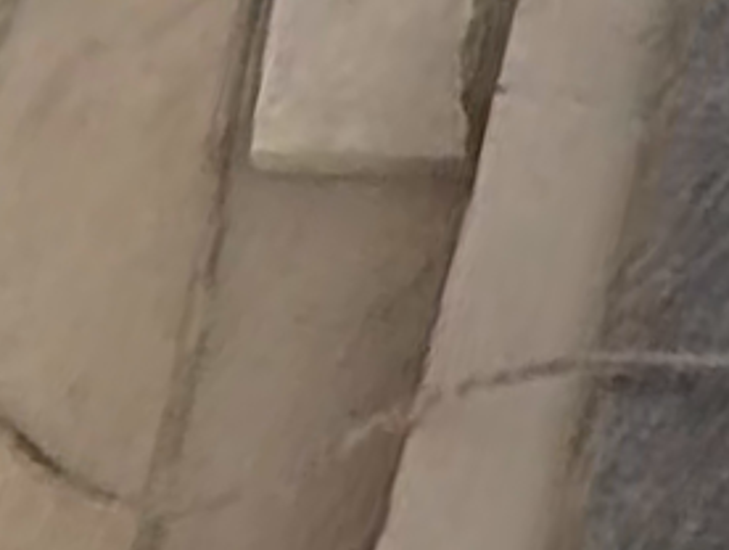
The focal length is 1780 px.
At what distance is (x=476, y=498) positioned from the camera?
613mm

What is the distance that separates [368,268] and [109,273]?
0.399ft

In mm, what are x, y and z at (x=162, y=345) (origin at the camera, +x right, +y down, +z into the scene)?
(-92, 32, 838)

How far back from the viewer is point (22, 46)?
2.896 ft

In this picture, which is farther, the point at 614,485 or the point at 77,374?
the point at 77,374

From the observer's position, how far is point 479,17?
0.84 m

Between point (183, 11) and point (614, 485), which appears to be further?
point (183, 11)

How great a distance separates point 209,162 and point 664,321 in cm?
32.2

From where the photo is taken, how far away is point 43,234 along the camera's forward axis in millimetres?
848

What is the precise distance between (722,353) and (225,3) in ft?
1.25

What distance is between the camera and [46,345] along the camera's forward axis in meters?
0.83

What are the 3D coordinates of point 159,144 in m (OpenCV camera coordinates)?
(-0.097, -0.062, 0.859)

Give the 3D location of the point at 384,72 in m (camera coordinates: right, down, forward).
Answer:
(0.009, -0.093, 0.817)

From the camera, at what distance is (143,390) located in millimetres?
831

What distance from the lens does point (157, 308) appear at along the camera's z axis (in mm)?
843

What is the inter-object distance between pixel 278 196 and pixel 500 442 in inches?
10.02

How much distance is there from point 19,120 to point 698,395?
41.8cm

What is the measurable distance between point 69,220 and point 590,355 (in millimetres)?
344

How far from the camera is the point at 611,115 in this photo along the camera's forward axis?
0.68 m

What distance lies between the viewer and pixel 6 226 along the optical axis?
2.779ft
